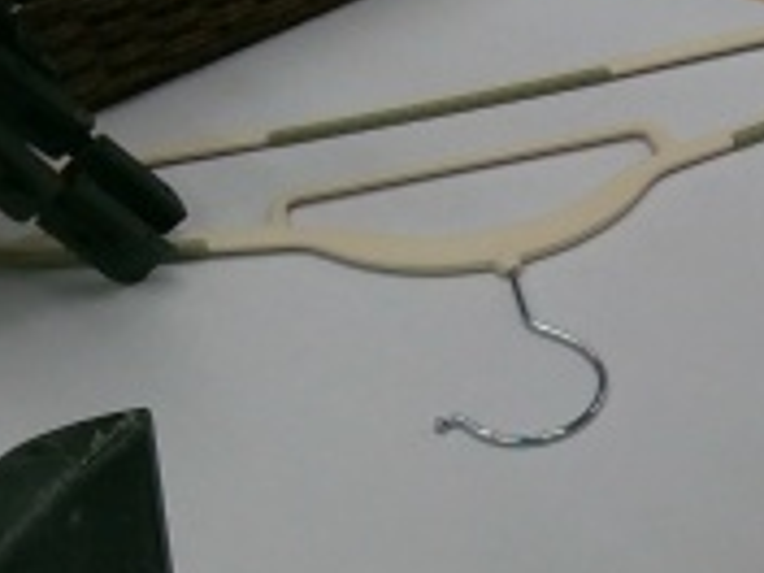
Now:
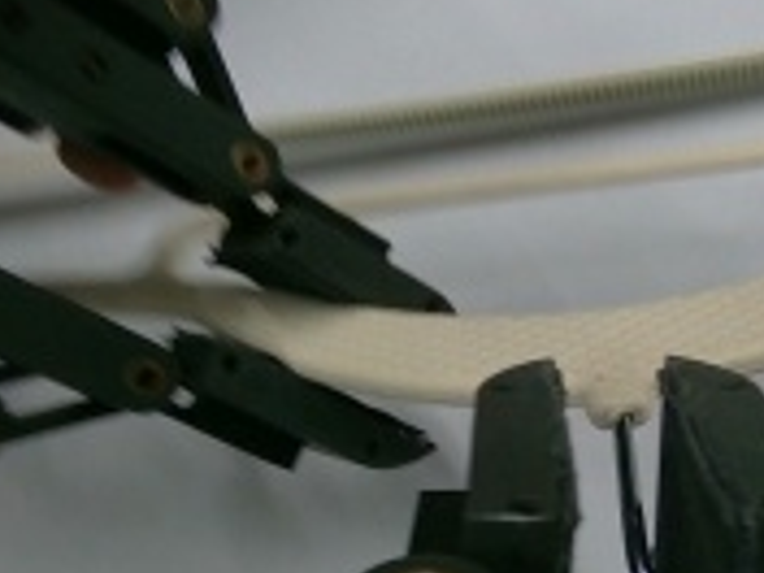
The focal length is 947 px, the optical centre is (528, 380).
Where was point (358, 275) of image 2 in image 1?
moved
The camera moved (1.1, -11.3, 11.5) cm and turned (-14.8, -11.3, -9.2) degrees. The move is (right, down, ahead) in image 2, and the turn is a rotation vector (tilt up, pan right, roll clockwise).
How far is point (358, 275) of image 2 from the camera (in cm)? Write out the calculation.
In image 1: it moved, so can't triangulate
Estimated depth ≈ 13.4 cm
